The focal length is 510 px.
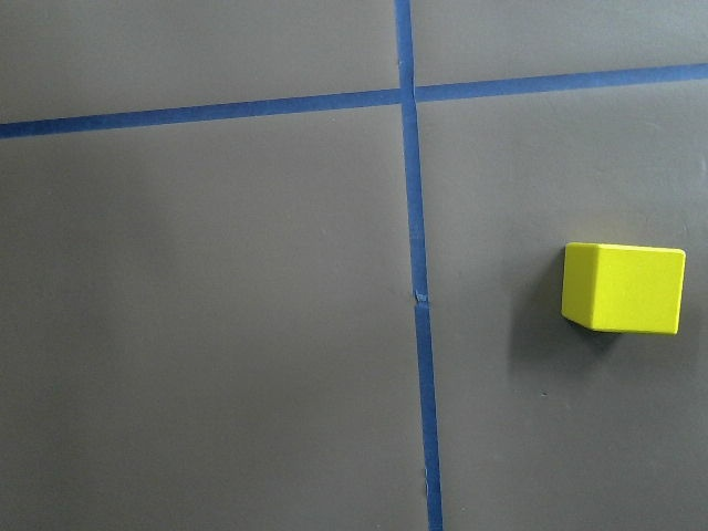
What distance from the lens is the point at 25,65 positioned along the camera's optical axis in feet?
1.137

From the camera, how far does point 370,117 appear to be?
33.8 cm

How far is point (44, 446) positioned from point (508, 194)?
14.36 inches

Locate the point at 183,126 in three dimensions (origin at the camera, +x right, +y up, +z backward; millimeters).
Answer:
(-115, 95, -344)

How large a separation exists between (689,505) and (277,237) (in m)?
0.331

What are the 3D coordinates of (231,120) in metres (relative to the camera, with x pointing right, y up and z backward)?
(-0.082, 0.099, -0.342)

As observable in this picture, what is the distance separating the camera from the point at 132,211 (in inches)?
13.75

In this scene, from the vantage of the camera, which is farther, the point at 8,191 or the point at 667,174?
the point at 8,191

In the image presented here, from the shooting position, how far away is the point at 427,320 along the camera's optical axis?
344 mm

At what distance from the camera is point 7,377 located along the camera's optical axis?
1.182 feet

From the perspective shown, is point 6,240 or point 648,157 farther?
point 6,240

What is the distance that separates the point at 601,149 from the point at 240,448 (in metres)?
0.312

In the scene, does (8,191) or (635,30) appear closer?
(635,30)

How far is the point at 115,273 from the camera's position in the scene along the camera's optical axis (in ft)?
1.156

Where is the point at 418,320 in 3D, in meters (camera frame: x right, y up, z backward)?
(0.043, -0.035, -0.345)

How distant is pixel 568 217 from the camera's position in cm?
33.6

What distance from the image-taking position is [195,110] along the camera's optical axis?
0.343 metres

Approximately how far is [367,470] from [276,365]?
9.6 cm

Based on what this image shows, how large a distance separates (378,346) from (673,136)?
23.4 cm

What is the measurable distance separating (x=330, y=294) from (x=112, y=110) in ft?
0.630

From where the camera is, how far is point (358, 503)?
354 millimetres
